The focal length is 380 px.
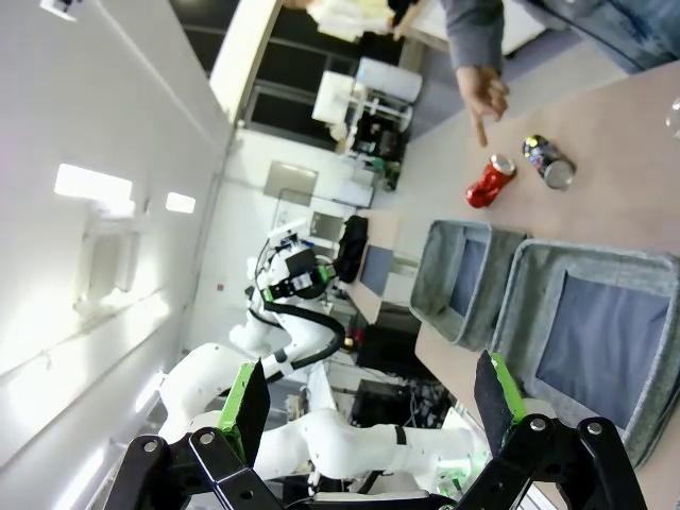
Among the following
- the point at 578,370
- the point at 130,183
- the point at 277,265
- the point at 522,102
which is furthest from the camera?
the point at 130,183

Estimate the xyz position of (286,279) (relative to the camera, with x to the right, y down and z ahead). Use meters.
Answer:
(-0.095, 0.027, 0.705)

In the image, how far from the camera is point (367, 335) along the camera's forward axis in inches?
73.76

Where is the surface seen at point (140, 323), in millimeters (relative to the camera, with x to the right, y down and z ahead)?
(-1989, 587, 3564)

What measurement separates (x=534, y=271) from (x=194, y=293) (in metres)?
5.592

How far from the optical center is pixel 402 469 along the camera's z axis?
0.809m

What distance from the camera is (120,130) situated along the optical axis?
2.566 meters

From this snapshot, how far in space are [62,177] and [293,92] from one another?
3.682 metres

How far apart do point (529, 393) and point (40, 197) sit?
247.0 cm

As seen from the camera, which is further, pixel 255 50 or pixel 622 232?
pixel 255 50

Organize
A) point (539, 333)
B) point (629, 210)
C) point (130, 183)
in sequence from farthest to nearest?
1. point (130, 183)
2. point (539, 333)
3. point (629, 210)

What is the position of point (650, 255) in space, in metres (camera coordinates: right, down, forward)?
(0.301, -0.009, 0.291)

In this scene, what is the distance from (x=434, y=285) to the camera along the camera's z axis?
891mm

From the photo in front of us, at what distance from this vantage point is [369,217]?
8.017 feet

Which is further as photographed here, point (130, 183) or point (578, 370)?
point (130, 183)

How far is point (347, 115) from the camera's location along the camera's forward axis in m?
4.917

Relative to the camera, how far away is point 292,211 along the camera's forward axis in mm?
5439

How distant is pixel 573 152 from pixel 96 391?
351.4 cm

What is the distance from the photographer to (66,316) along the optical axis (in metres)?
2.234

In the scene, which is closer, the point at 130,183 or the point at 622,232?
the point at 622,232

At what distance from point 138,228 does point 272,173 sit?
247.5 centimetres

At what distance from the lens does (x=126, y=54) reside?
2.304 m

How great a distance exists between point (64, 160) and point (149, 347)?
8.308 feet
